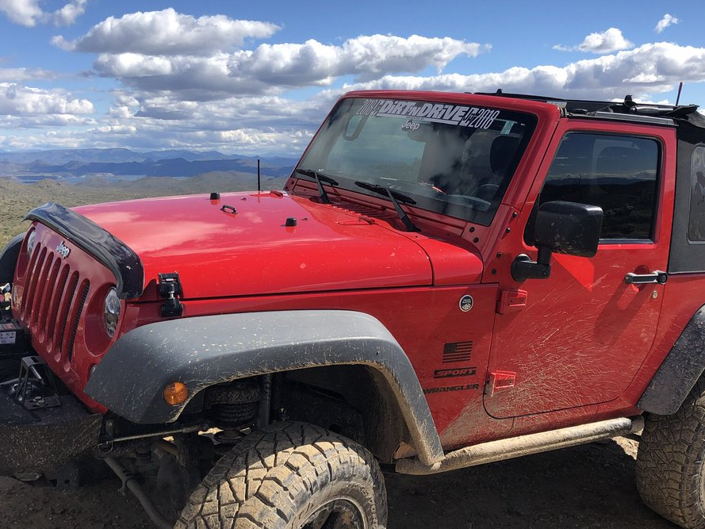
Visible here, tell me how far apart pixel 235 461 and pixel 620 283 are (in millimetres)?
1955

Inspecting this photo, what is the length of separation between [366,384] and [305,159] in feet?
5.67

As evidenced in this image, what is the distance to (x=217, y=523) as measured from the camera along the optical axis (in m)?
2.31

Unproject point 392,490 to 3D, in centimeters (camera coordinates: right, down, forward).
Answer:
(24, 135, 415)

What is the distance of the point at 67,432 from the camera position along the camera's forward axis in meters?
2.37

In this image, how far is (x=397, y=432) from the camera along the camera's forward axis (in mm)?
2847

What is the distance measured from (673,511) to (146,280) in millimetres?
3149

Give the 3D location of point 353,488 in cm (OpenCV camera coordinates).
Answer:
(0, 84, 260)

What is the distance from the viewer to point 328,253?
105 inches

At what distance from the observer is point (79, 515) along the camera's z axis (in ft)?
12.1

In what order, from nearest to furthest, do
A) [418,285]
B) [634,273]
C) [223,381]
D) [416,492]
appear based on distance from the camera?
[223,381]
[418,285]
[634,273]
[416,492]

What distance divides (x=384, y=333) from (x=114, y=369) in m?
0.93

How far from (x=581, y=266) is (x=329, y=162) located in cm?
155

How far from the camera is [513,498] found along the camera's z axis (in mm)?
4195

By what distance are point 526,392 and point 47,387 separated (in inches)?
78.5

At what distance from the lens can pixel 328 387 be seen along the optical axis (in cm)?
284

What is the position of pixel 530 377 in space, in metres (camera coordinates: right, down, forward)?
(0.80, 0.51, 3.13)

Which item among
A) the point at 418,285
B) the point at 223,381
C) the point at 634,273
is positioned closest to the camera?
the point at 223,381

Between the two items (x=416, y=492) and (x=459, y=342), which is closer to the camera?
(x=459, y=342)

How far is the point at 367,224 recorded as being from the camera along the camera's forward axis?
3.13 metres

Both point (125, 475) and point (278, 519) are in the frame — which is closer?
point (278, 519)

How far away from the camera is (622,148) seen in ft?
10.9

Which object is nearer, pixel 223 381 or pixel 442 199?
pixel 223 381
